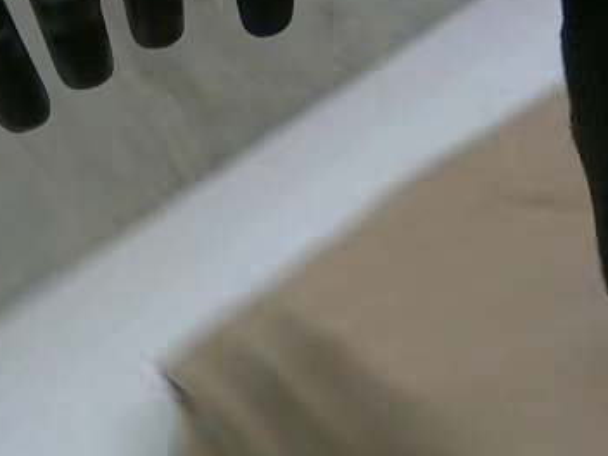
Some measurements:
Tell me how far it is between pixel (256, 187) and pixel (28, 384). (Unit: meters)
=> Close to 0.248 m.
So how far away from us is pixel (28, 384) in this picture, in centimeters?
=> Pixel (28, 384) sits about 47.1 cm away.
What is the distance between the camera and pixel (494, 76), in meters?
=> About 0.600 m.
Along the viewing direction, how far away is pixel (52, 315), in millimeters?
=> Estimated at 543 mm.
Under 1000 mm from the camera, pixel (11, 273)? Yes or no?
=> Yes.
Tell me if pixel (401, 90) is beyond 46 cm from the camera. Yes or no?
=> Yes.
